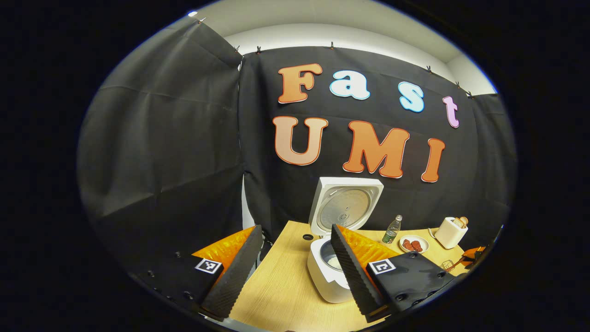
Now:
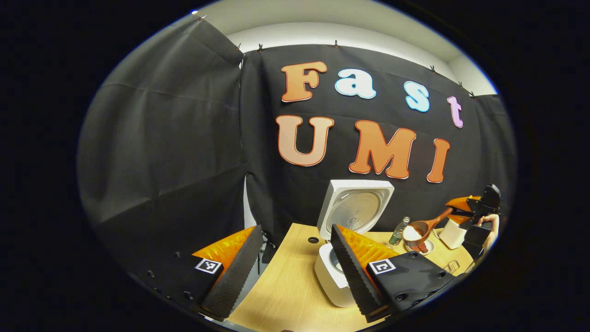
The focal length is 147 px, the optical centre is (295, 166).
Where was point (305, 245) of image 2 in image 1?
[300, 242]
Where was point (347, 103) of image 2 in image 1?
[342, 104]
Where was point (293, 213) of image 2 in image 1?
[289, 211]
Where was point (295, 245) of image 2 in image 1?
[289, 241]
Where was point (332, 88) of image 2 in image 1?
[326, 90]
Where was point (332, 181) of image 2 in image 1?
[321, 178]
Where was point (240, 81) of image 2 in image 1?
[238, 83]
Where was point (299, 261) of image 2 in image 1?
[293, 257]
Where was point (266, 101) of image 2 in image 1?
[264, 103]
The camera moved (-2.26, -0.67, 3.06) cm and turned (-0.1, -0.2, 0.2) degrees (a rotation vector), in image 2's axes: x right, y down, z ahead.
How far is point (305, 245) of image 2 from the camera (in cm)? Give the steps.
Match in image 1: (300, 242)
Lens distortion: too large to triangulate
Estimated depth ≈ 61.6 cm
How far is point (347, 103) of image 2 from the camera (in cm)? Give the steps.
Match in image 1: (342, 104)
Lens distortion: too large to triangulate
Estimated depth ≈ 68.8 cm
